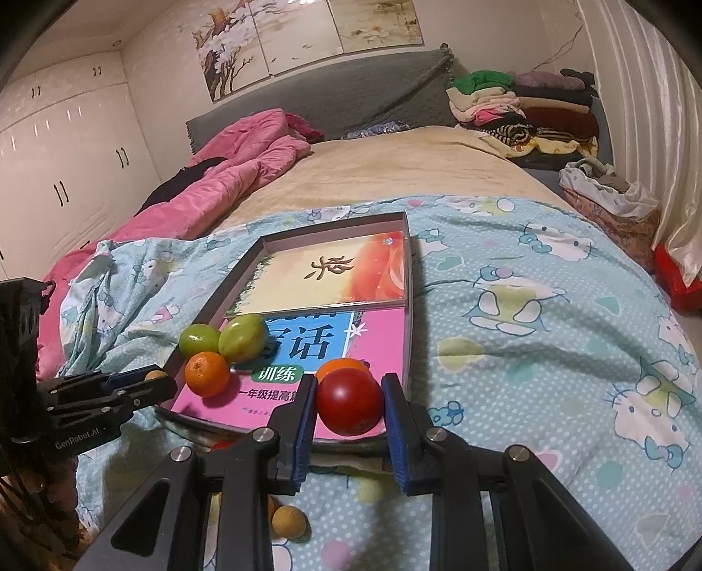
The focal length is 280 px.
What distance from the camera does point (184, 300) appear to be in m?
0.354

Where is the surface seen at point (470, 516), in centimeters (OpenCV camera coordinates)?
(2.7, 5.0, 4.0)

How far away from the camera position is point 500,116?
1095 mm

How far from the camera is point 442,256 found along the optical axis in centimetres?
30.1

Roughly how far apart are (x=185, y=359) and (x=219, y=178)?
2.380 ft

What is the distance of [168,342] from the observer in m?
0.285

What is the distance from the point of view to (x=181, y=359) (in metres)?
0.237

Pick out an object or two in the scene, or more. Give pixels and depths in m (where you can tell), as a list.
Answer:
- red tomato [350,403]: 0.097 m
- brown fruit [289,522]: 0.115 m
- orange [341,364]

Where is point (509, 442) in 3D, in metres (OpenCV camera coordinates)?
(0.094, 0.090, 0.124)

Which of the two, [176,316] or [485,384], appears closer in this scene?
[485,384]

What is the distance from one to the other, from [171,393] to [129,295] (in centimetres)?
34.3

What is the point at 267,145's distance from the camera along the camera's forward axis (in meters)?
1.371

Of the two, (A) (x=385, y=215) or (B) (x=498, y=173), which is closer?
(A) (x=385, y=215)

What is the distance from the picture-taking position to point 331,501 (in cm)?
13.1

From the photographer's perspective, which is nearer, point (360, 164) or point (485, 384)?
point (485, 384)

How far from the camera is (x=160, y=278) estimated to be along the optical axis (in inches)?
17.74

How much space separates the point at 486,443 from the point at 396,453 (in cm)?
9.7

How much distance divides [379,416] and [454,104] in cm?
195.6
